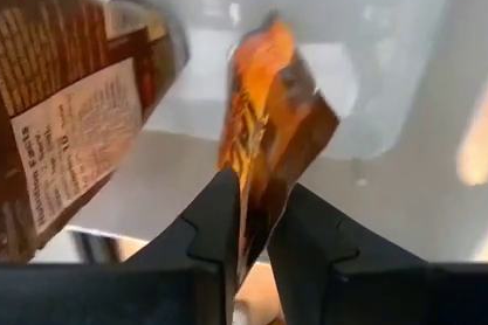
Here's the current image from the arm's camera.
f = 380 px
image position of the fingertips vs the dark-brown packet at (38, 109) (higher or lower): lower
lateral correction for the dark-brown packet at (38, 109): 0.06 meters to the left
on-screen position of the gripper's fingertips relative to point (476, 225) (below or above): above
